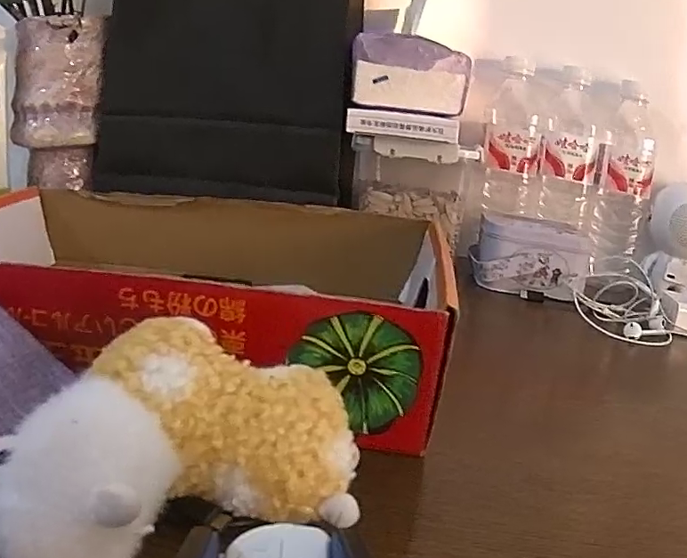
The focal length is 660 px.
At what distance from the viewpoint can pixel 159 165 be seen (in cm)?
66.2

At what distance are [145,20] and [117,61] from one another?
54 millimetres

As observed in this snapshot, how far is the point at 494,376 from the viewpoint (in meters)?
0.408

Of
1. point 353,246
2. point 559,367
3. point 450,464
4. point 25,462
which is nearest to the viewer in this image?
point 25,462

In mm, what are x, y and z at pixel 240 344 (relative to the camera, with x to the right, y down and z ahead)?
(-45, 29, 290)

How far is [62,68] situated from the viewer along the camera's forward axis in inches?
25.33

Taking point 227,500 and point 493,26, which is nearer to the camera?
point 227,500

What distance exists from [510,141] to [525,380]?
0.336 metres

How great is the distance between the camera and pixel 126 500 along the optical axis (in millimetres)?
174

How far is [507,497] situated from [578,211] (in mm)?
467

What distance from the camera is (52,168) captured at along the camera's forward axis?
0.684 metres

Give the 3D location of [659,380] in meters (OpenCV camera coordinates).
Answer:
(0.231, 0.065, 0.439)

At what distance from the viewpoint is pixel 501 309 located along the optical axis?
55.4 centimetres

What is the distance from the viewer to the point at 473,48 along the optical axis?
0.695 meters

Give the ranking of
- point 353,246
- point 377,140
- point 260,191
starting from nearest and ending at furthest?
1. point 353,246
2. point 377,140
3. point 260,191

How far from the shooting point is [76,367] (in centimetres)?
30.2

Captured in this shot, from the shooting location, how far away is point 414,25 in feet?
1.897

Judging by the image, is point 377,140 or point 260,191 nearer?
point 377,140

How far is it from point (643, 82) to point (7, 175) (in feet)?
2.323

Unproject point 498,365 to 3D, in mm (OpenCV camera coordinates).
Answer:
(103, 55, 427)

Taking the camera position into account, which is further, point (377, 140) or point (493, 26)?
point (493, 26)

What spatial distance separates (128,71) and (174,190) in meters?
0.139

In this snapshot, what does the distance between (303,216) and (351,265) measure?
0.053 m
